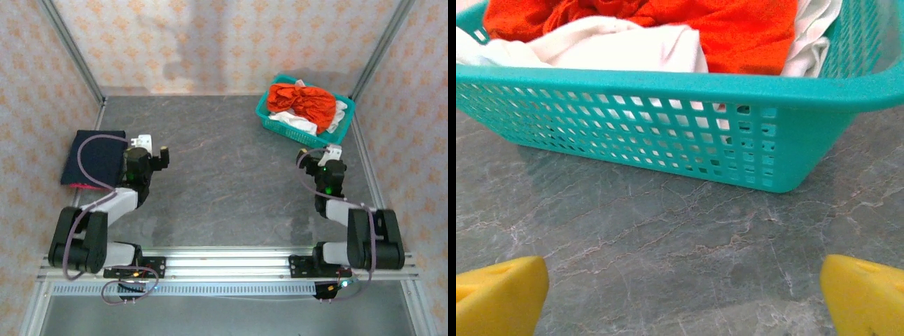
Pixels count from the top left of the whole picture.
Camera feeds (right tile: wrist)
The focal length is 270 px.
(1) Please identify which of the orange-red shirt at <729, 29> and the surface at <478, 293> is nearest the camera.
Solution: The surface at <478, 293>.
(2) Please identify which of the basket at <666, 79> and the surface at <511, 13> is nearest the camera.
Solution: The basket at <666, 79>.
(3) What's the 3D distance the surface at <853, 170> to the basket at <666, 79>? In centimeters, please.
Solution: 15.2 centimeters.
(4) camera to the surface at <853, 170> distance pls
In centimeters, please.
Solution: 18.7 centimeters.
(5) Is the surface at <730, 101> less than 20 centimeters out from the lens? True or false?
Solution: True.
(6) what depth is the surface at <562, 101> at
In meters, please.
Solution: 0.155 meters.
